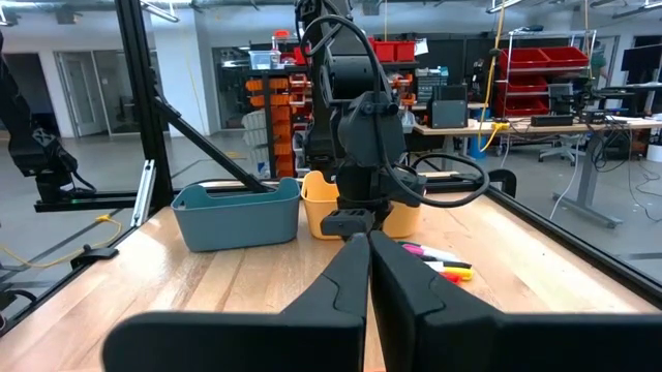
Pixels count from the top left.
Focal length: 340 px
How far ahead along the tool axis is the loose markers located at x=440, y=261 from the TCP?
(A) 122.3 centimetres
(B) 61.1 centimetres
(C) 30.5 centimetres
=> (C) 30.5 centimetres
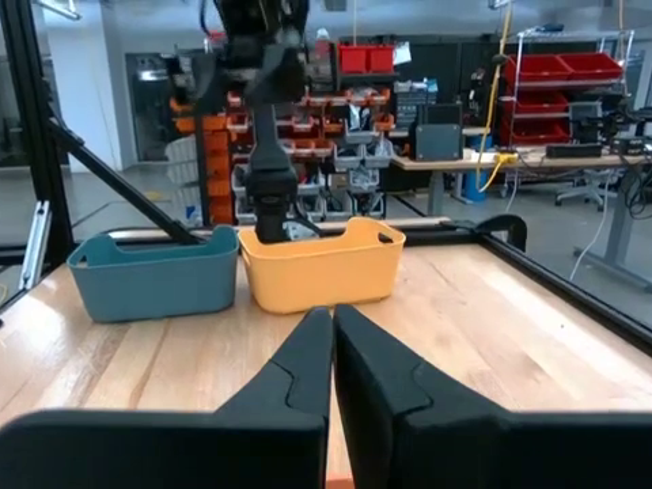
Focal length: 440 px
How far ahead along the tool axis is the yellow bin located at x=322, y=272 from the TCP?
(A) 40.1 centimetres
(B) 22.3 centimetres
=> (A) 40.1 centimetres
